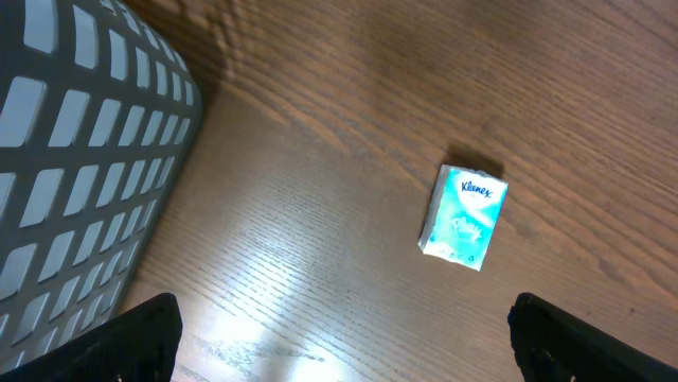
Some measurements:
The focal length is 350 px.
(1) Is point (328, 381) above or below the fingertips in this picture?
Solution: below
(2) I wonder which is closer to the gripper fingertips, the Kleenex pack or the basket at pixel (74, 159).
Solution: the basket
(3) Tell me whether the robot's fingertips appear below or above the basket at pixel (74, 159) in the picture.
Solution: below
